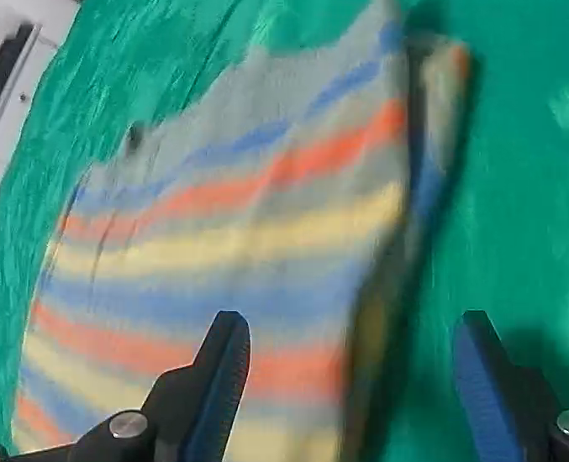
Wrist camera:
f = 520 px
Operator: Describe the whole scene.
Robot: A folded piece of striped fabric in grey, blue, orange and yellow lies on a green surface. Two dark gripper fingers reach in from the bottom of the view, and the image is somewhat blurry.
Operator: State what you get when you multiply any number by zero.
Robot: Multiplying any number by zero gives zero.
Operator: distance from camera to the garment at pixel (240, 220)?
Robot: 199 millimetres
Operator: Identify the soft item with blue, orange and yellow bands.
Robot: It is a piece of striped fabric that looks like a folded garment.
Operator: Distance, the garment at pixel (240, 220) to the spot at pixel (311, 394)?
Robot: 79 millimetres
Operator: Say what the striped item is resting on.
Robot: The striped item is resting on a green surface.
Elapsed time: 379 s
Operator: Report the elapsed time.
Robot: 379 s
